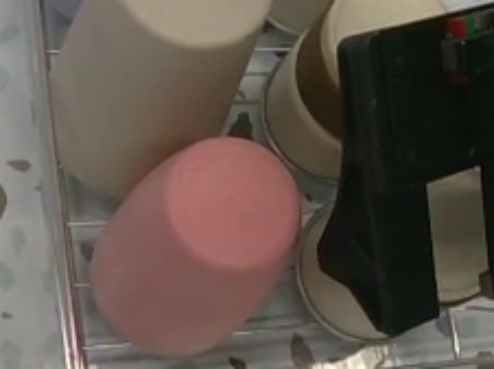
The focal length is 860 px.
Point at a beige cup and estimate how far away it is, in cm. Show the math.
Location: (171, 18)
Edges: (80, 13), (237, 84)
Apparent size = sqrt((237 - 80)**2 + (84 - 13)**2) = 172 px
Physical size ~ 6.4 cm
Depth = focal length * physical size / apparent size = 860 * 6.4 / 172 = 32.0 cm
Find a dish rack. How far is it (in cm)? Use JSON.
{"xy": [283, 363], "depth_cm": 44.4}
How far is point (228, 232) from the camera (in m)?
0.304
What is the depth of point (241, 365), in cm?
43.7
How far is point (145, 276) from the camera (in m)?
0.331
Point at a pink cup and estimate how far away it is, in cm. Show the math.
Location: (195, 247)
Edges: (131, 192), (266, 300)
Apparent size = sqrt((266 - 131)**2 + (300 - 192)**2) = 173 px
Physical size ~ 6.6 cm
Depth = focal length * physical size / apparent size = 860 * 6.6 / 173 = 32.8 cm
